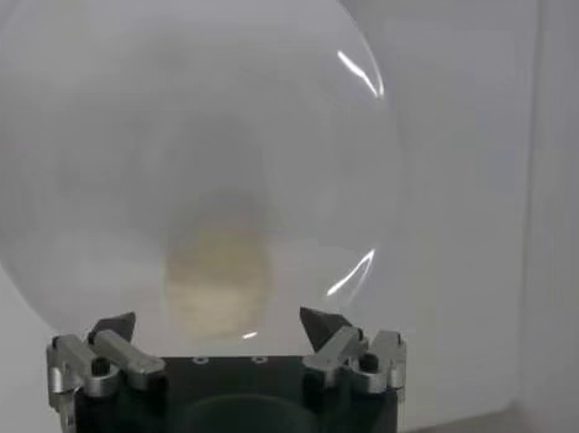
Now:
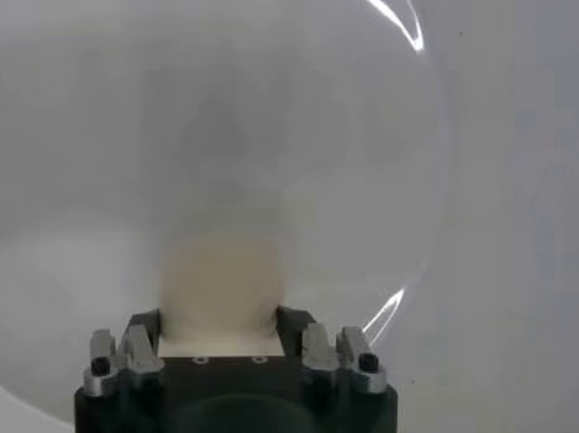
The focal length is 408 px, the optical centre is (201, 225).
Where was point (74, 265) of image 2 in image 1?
[109, 241]
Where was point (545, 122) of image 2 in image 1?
[475, 157]
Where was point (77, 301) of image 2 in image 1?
[109, 269]
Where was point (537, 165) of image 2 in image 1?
[469, 190]
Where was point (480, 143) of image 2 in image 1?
[425, 169]
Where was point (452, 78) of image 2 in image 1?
[405, 117]
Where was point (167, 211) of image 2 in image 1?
[182, 204]
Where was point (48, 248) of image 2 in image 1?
[90, 225]
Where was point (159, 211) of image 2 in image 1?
[177, 203]
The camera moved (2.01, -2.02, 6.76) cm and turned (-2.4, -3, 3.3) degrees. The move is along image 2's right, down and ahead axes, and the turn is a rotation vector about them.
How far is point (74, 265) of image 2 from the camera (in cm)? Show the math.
Match in image 1: (109, 241)
Lens distortion: small
Corrected for the turn = (109, 241) rotated by (2.4, 3, -3.3) degrees = (132, 228)
Shift in x = 132 − 74 = 58 px
Pixels from centre = 132 − 201 = -69 px
Depth = (focal length × move right − pixels from centre × move ahead) ÷ shift = (408 × 2.01 − (-69) × 6.76) ÷ 58 = (820.08 − (-466.44)) ÷ 58 = 1286.52 ÷ 58 = 22.2 cm
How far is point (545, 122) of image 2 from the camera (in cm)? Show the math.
Match in image 1: (475, 157)
Lens distortion: small
Corrected for the turn = (475, 157) rotated by (2.4, 3, -3.3) degrees = (505, 119)
Shift in x = 505 − 545 = -40 px
Pixels from centre = 505 − 201 = 304 px
Depth = (focal length × move right − pixels from centre × move ahead) ÷ shift = (408 × 2.01 − 304 × 6.76) ÷ (-40) = (820.08 − 2055.04) ÷ (-40) = -1234.96 ÷ (-40) = 30.9 cm
